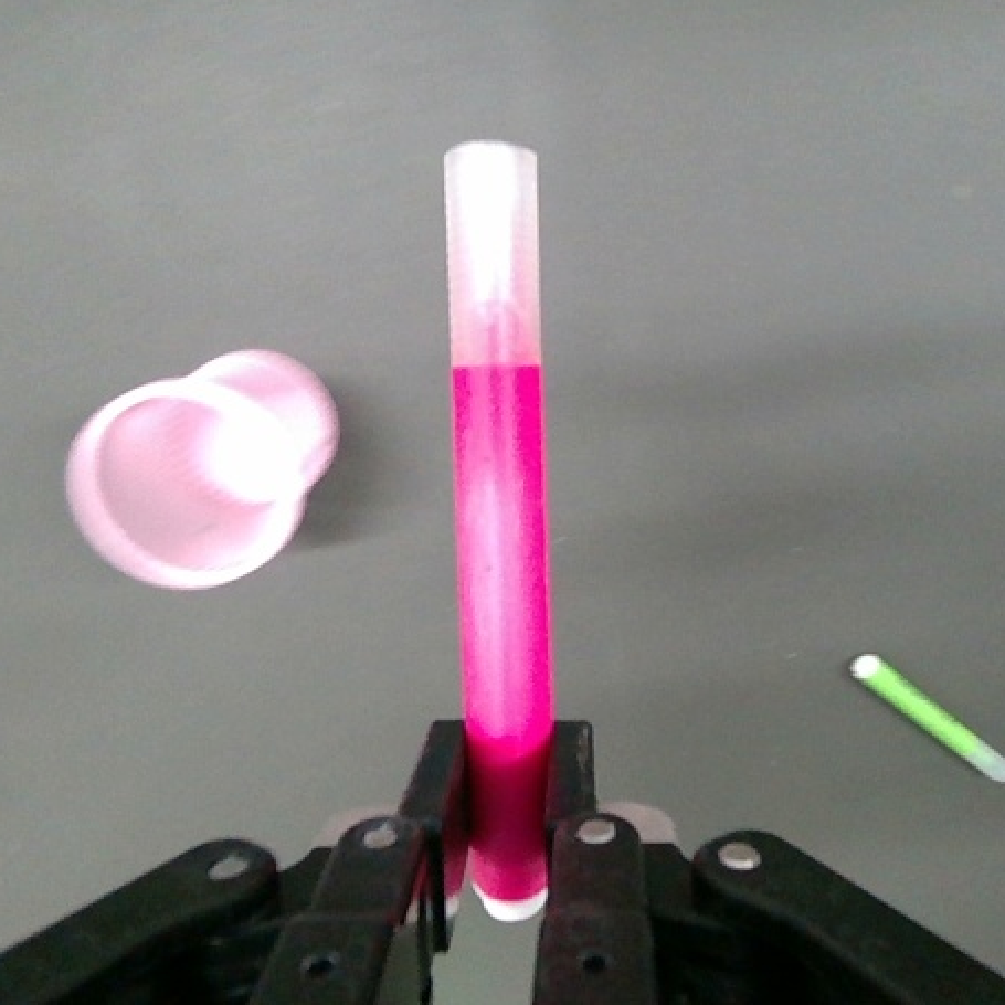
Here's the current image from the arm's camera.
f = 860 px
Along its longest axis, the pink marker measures 131 millimetres.
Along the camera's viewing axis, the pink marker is 141 millimetres out.
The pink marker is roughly 16 millimetres across.
